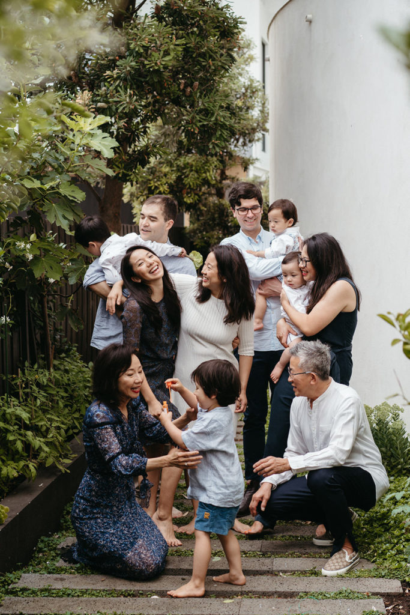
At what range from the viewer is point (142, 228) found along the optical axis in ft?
15.5

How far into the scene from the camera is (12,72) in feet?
9.32

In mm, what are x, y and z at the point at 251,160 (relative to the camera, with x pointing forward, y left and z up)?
(16859, -1161, 3703)

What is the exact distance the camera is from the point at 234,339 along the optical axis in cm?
436

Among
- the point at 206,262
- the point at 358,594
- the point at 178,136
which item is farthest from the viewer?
the point at 178,136

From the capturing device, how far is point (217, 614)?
125 inches

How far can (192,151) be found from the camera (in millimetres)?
14055

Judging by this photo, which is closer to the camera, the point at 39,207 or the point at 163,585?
the point at 163,585

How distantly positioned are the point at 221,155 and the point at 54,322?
954 cm

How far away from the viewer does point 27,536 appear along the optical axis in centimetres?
404

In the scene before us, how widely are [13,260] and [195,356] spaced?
1.50 metres

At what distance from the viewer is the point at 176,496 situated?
532 cm

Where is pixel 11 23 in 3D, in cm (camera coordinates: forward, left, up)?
(105, 30, 45)

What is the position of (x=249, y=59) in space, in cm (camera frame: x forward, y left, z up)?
(1694, -112, 625)

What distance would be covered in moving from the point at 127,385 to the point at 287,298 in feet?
4.41

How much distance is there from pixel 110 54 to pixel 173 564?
5.73 metres

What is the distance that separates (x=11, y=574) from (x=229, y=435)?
142 cm

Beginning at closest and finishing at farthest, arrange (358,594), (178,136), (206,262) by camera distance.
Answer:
1. (358,594)
2. (206,262)
3. (178,136)

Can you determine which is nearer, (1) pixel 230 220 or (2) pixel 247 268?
(2) pixel 247 268

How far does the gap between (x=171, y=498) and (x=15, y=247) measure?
1.98m

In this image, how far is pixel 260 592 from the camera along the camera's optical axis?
3.48 meters

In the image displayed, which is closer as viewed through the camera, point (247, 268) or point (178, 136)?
point (247, 268)

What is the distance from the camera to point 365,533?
424 cm
